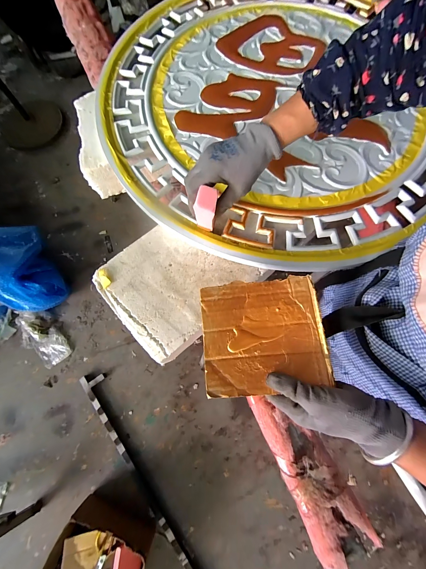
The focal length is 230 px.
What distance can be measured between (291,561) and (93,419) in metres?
1.065

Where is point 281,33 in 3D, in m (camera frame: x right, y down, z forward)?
(0.172, -0.626, 0.576)

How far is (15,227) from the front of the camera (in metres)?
1.270

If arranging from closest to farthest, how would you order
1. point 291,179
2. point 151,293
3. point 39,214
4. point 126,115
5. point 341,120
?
point 341,120 < point 151,293 < point 291,179 < point 126,115 < point 39,214

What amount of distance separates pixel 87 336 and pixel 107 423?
0.455m

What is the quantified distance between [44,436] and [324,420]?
1480 millimetres

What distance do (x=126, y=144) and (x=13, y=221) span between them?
186.4 centimetres

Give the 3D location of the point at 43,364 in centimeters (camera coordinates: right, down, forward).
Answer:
(-91.9, 43.3, 124.8)

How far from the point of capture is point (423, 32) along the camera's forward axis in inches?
8.92

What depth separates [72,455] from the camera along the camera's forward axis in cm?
115.0

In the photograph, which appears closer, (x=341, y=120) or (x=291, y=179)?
(x=341, y=120)

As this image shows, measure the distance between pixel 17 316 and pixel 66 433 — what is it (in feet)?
2.282

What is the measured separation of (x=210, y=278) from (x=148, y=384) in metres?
0.992

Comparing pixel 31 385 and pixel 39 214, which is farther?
pixel 39 214

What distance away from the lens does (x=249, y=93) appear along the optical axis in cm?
51.4

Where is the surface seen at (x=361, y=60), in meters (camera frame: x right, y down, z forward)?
(0.162, -0.245, 0.252)

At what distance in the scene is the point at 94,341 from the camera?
4.134 ft

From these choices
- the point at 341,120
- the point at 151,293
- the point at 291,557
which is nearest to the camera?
the point at 341,120

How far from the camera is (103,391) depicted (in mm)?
1168

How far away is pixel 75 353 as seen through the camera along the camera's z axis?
49.01 inches

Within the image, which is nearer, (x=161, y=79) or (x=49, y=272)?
(x=161, y=79)

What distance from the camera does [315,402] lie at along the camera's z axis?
25.6cm

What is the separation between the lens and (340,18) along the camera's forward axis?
598 mm
